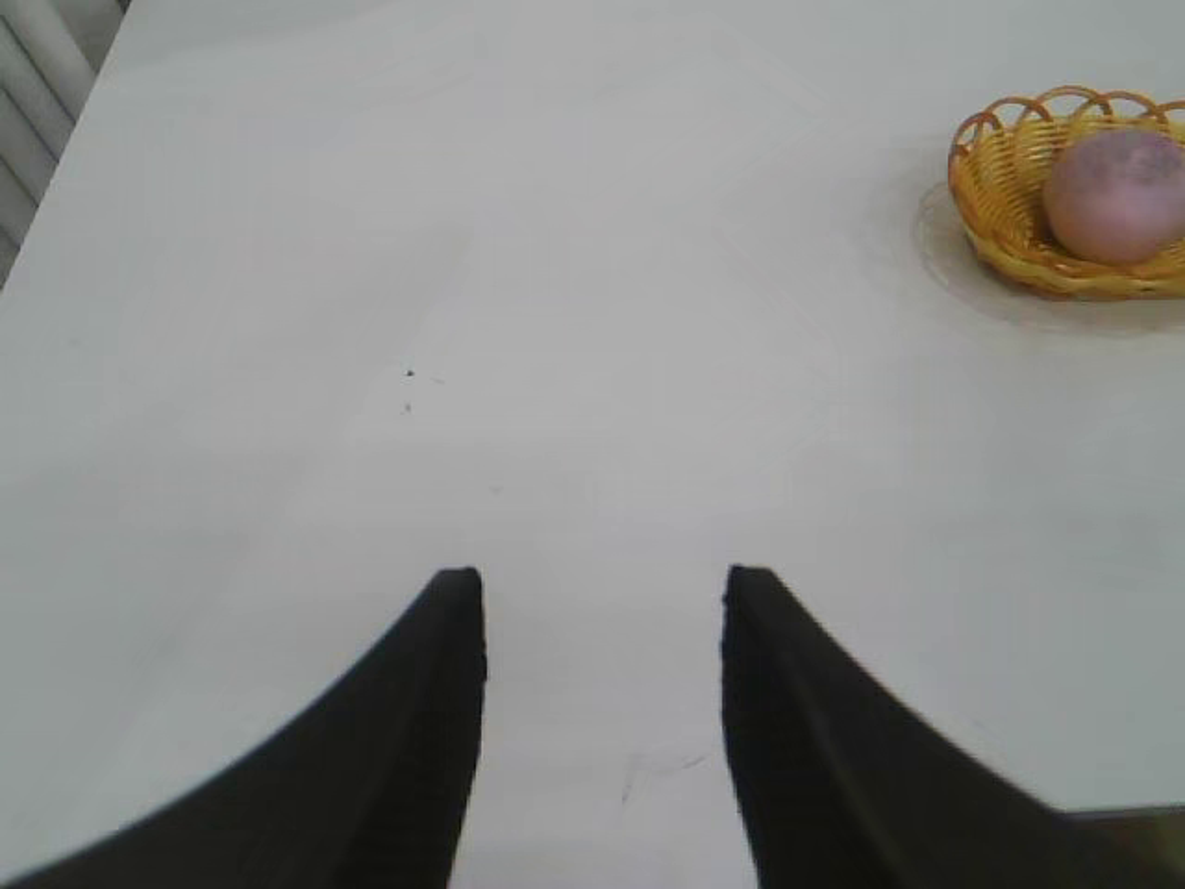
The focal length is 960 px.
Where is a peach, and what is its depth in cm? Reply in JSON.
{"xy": [1115, 191], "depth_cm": 41.2}
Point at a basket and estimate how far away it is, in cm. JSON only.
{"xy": [998, 221], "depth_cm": 44.5}
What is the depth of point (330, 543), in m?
0.369
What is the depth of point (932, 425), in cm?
40.3
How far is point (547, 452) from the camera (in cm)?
39.4
